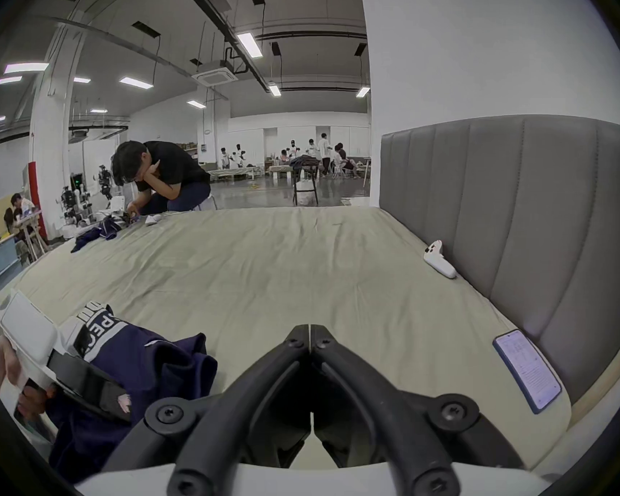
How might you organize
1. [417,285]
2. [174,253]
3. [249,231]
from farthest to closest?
[249,231]
[174,253]
[417,285]

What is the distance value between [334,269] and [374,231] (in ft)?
0.960

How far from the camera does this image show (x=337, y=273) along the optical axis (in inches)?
18.30

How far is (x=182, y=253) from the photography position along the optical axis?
21.73 inches

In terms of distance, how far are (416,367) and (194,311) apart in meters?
0.385

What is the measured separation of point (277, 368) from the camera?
7.7 cm

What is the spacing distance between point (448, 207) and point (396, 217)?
0.290 metres

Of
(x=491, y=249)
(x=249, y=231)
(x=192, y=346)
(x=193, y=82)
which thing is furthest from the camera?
(x=193, y=82)

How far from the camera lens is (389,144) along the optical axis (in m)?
0.688

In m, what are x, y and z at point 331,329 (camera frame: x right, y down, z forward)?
(0.034, 0.132, 0.315)

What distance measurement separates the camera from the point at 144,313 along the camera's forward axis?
312mm

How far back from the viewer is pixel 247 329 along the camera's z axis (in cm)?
31.1

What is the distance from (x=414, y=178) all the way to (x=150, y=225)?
3.836ft

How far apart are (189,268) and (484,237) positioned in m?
0.691

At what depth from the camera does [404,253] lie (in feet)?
1.776

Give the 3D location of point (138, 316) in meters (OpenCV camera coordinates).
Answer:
(-0.340, 0.141, 0.303)

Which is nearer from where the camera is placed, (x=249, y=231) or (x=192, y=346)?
(x=192, y=346)

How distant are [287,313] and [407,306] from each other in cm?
22.1

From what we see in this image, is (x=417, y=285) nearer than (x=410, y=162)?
Yes

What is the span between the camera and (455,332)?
0.275 meters

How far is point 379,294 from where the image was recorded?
1.274ft

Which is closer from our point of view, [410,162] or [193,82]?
[410,162]

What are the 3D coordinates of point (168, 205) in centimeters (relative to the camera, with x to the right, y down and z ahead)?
(-93.3, -26.8, 112.9)
